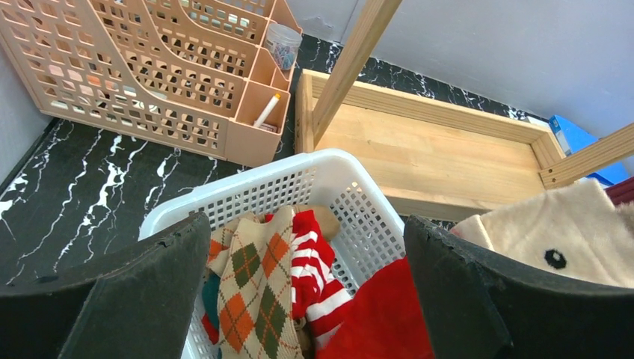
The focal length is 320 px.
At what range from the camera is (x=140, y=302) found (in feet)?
0.292

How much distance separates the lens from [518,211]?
0.162 meters

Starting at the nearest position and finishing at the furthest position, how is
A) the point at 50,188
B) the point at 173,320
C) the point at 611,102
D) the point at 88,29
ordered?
the point at 173,320 < the point at 88,29 < the point at 50,188 < the point at 611,102

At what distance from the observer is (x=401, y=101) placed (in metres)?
0.616

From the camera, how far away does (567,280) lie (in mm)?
75

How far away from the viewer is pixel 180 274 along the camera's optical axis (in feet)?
0.379

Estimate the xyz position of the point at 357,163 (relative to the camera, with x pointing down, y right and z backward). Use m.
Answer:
(-0.024, 0.059, -0.408)

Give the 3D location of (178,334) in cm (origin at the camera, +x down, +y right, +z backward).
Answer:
(5.4, -4.7, -11.4)

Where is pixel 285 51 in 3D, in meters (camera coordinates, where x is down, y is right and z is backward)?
(-0.218, -0.042, -0.534)

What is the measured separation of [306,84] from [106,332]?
0.512 metres

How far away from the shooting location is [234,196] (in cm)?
34.9

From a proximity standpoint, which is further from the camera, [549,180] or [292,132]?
[549,180]

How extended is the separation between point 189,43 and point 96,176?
0.247 m

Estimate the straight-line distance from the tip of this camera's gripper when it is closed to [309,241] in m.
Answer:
0.219

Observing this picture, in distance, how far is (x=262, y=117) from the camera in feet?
1.540

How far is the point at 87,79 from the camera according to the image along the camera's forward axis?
1.251 feet

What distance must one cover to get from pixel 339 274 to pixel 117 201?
0.990 ft

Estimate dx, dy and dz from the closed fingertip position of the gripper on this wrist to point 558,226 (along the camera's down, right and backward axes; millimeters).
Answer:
(3, 120, -2)

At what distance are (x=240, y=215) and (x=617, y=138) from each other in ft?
2.125

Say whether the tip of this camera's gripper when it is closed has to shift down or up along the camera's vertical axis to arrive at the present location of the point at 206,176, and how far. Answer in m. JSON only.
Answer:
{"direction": "up", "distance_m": 0.026}

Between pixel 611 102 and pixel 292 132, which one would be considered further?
pixel 611 102

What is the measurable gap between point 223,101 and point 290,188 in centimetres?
19.5

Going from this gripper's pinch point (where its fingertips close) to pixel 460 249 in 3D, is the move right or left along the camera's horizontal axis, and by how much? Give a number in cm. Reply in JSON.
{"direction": "right", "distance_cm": 4.8}

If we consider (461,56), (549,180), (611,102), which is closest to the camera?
(549,180)

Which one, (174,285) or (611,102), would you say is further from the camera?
(611,102)

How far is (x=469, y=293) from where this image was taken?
0.089 metres

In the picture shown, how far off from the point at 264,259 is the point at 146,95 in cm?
24.8
